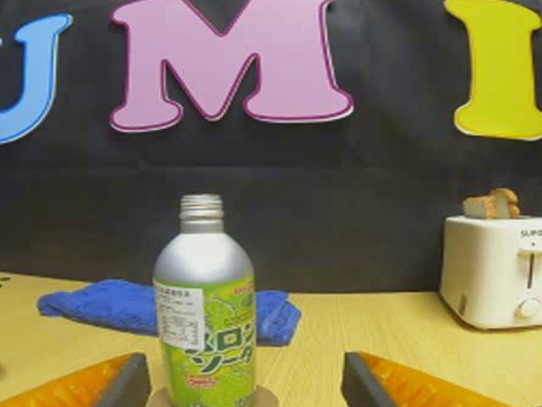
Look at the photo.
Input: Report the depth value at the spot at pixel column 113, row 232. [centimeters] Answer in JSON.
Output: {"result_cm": 61.6}
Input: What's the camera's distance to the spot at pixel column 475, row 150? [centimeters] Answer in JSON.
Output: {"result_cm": 56.1}
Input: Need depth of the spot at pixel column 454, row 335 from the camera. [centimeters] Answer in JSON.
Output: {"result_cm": 41.9}
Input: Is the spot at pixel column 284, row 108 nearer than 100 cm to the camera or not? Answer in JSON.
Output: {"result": true}
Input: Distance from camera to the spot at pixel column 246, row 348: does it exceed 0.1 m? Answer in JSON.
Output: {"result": true}
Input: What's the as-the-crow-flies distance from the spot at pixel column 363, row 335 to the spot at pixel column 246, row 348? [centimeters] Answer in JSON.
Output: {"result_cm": 23.9}
